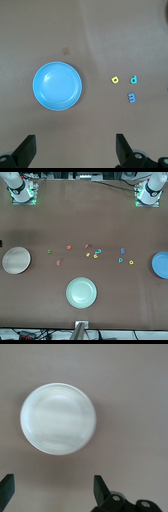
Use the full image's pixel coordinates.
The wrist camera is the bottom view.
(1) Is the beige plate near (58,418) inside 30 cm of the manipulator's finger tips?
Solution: yes
